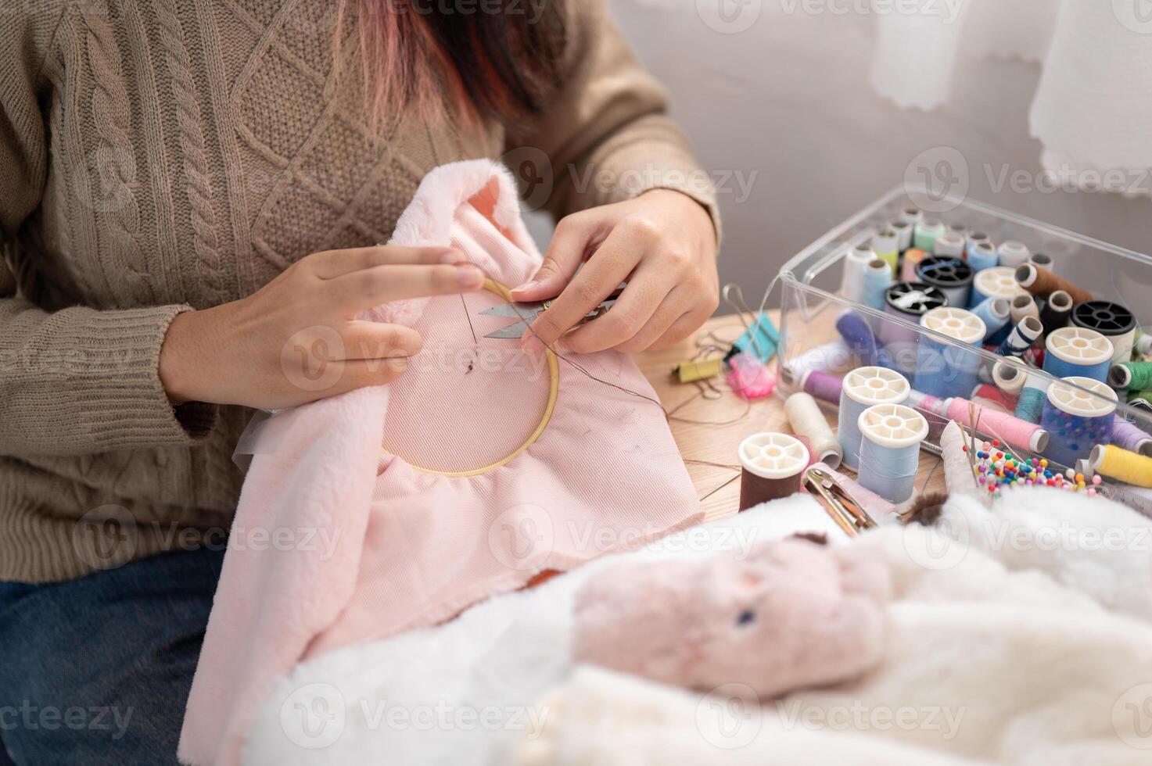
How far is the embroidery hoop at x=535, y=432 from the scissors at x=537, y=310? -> 2.9 in.
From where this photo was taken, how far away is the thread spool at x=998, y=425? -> 26.8 in.
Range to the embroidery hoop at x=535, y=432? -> 26.0 in.
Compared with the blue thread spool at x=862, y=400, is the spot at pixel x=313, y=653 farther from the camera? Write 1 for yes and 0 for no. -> 0
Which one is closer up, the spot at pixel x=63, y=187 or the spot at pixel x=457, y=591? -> The spot at pixel x=457, y=591.
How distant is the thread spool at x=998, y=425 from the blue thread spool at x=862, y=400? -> 3.3 in.
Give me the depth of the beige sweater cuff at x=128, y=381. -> 25.7 in.
